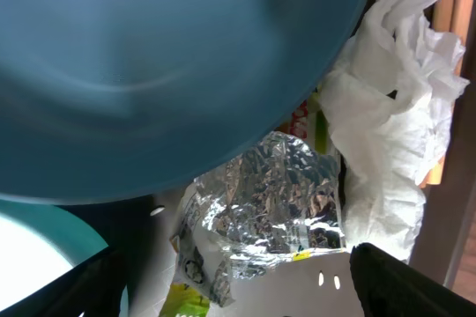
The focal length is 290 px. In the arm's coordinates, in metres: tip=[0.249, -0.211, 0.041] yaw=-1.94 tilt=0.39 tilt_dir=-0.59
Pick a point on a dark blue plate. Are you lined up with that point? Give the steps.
Dark blue plate: at (132, 88)
Going straight down, the gripper lands at: (229, 219)
Offset right in the picture: about -0.045 m
Offset up in the picture: about 0.064 m
Picture right, in the arm's axes = (cos(yaw), sin(yaw)) = (cos(-1.94), sin(-1.94)) = (-0.361, -0.933)
Picture up, in the arm's axes = (-sin(yaw), cos(yaw)) = (0.933, -0.361)
Move = offset right * picture right + offset up * picture up = -0.045 * (-0.361, -0.933) + 0.064 * (0.933, -0.361) = (0.076, 0.019) m
New position = tip + move = (0.249, -0.211) + (0.076, 0.019) = (0.325, -0.192) m
Distance to move = sqrt(0.076^2 + 0.019^2) = 0.078 m
Lined up (within 0.02 m)? 0.078 >= 0.02, so no
